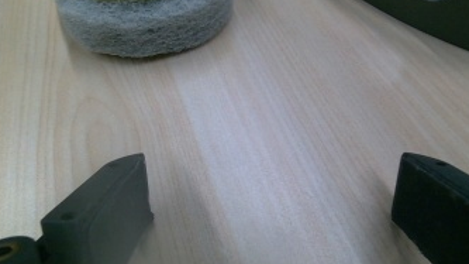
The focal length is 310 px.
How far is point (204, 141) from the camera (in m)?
0.116
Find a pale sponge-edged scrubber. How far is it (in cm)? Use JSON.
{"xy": [126, 28], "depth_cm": 11.8}
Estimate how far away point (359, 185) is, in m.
0.107
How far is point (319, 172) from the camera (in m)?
0.109
